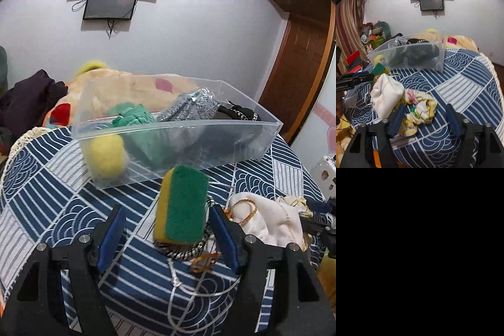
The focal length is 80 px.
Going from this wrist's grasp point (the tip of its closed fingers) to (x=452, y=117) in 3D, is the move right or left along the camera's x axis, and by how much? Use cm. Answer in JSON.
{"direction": "right", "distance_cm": 2.8}

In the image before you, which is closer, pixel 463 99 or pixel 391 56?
pixel 463 99

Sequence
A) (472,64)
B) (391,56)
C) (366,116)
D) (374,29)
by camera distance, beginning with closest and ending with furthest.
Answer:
(366,116) → (472,64) → (391,56) → (374,29)

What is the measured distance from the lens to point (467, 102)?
4.67 inches

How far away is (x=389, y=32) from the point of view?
1374 mm

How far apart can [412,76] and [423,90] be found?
0.178ft

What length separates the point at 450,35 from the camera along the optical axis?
3.927ft

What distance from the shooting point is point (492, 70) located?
0.152 m

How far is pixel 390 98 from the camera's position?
117 millimetres

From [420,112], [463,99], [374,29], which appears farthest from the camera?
[374,29]

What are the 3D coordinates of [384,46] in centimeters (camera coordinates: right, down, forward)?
(-16.0, -16.4, 30.2)

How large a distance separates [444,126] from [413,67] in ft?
0.536

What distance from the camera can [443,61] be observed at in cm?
17.9

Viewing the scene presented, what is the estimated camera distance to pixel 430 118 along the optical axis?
104 mm

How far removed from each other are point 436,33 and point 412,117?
11.40 inches

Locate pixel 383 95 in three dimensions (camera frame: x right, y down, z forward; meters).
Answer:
(-0.060, 0.018, 0.120)

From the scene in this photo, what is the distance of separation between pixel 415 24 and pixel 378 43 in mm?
823

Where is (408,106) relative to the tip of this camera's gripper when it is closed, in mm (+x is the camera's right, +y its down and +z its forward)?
(-31, 2, 12)

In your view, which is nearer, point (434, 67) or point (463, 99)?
point (463, 99)

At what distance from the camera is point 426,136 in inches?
3.92

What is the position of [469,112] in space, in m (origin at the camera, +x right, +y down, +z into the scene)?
(0.079, 0.046, 0.105)

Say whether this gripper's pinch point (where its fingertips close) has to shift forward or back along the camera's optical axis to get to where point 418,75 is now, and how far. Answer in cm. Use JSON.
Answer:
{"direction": "forward", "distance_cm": 7.0}

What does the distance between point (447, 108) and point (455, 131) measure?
0.139 feet

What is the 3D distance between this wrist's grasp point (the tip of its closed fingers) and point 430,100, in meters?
0.022

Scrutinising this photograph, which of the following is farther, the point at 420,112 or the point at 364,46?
the point at 364,46

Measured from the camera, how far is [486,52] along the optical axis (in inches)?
43.47

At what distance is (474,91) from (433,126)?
0.098 meters
